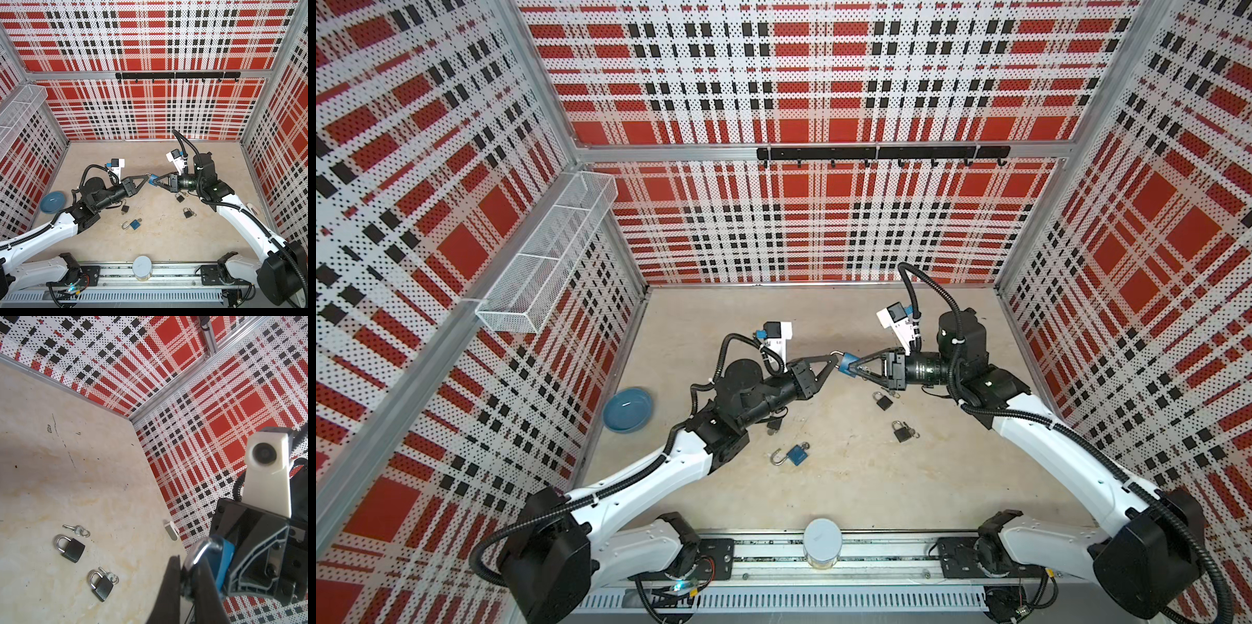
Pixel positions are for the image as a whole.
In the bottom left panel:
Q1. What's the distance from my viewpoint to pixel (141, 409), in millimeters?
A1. 833 millimeters

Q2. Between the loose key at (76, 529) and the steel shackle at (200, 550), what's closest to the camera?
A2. The steel shackle

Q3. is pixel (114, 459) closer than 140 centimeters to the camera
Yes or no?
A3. Yes

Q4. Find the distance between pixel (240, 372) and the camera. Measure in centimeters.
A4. 63.1 centimeters

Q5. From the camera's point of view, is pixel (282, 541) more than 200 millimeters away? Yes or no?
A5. No

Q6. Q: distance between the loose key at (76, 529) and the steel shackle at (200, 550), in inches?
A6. 14.2 inches

